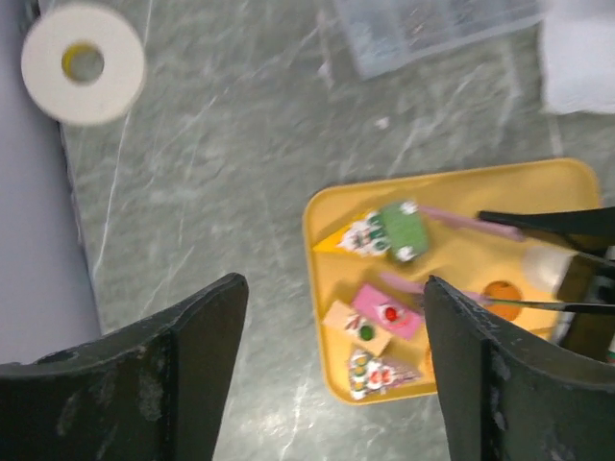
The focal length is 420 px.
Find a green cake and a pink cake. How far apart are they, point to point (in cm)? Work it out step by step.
Green cake: at (401, 216), depth: about 39.1 cm
Pink cake: at (395, 317), depth: about 39.1 cm
Offset across the image: about 9.5 cm
Depth offset = 39.1 - 39.1 = 0.0 cm
Distance = sqrt(offset across the image^2 + depth offset^2) = sqrt(9.5^2 + 0.0^2) = 9.5 cm
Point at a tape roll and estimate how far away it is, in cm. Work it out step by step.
Pixel: (81, 29)
Edges: (21, 63), (144, 63)
Span in pixels = 144 - 21 = 123 px
True span: about 12.1 cm
Distance = focal length * true span / span in pixels = 420 * 12.1 / 123 = 41.3 cm
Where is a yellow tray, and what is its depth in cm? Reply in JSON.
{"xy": [472, 258], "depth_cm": 43.5}
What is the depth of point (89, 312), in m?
0.426
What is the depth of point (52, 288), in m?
0.393
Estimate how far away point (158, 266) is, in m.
0.425
